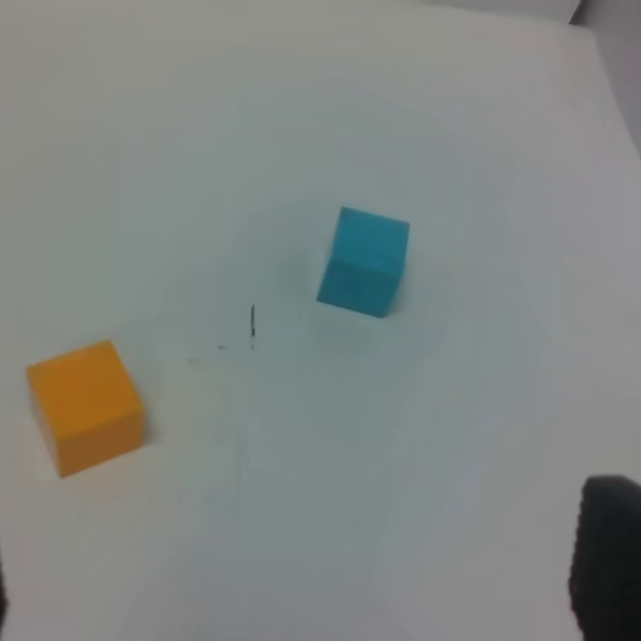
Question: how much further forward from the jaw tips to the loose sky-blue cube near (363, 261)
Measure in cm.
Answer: Around 31.5 centimeters forward.

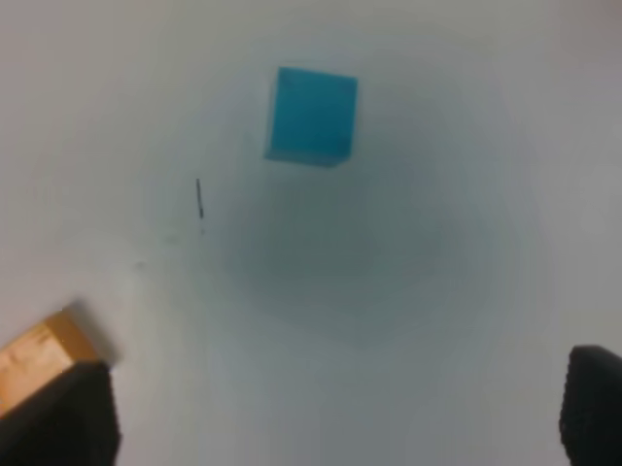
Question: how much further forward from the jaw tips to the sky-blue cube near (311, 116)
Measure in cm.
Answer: Around 19.0 centimeters forward.

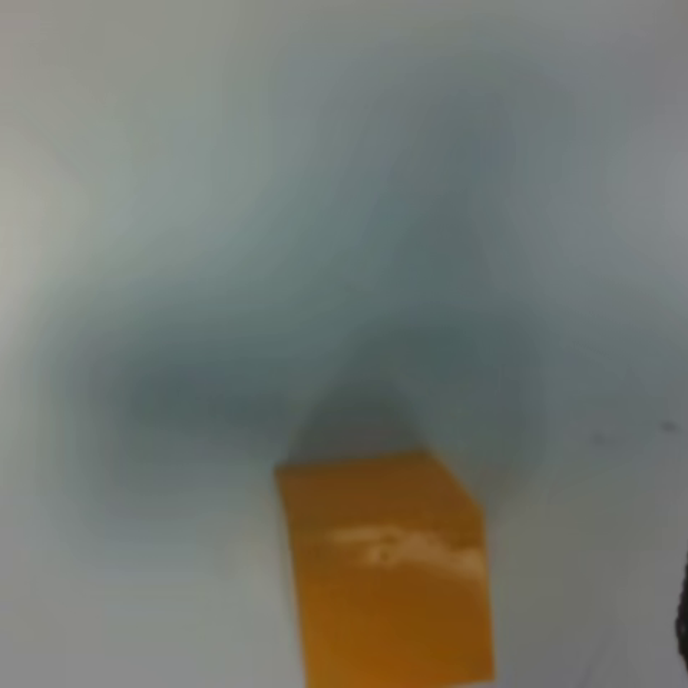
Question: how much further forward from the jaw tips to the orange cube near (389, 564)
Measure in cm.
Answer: Around 4.4 centimeters forward.

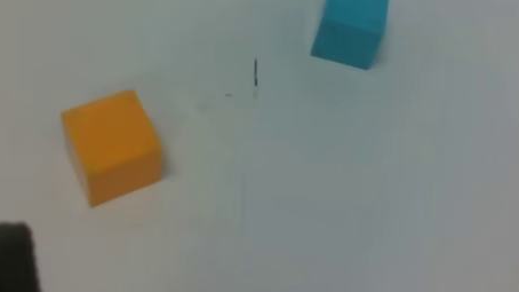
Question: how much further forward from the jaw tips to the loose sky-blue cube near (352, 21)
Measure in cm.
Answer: Around 31.5 centimeters forward.

